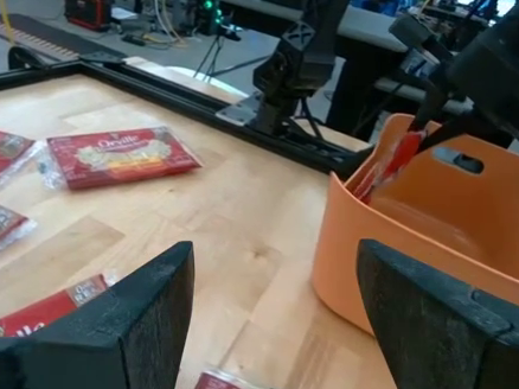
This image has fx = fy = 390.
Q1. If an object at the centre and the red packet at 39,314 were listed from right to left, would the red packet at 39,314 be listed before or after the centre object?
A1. After

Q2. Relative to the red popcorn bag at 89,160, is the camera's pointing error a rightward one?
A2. Yes

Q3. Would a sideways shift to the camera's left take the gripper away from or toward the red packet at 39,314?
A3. Toward

